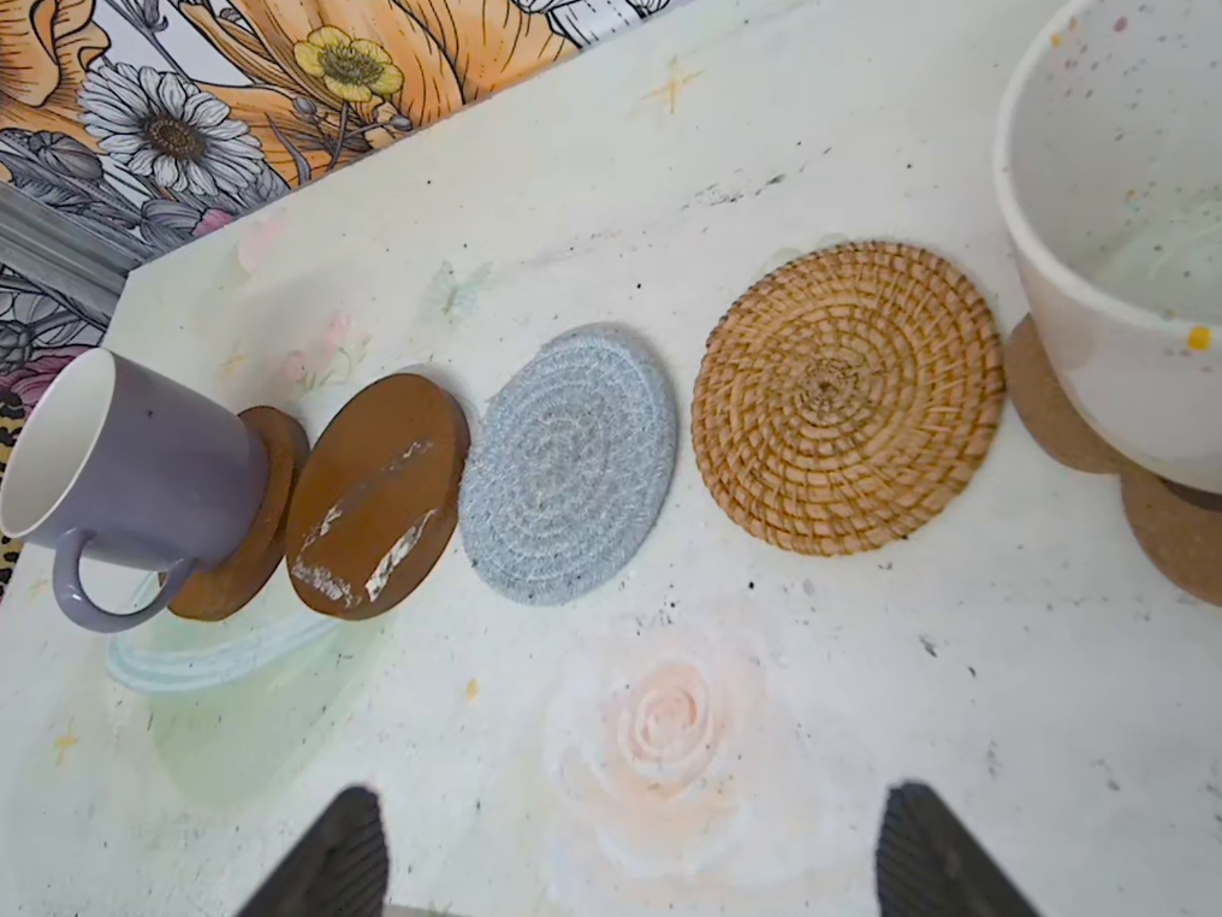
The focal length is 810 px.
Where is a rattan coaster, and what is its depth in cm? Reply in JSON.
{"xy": [849, 398], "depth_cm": 26.9}
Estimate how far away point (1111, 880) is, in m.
0.189
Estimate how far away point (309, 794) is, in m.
0.335
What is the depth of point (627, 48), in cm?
42.4
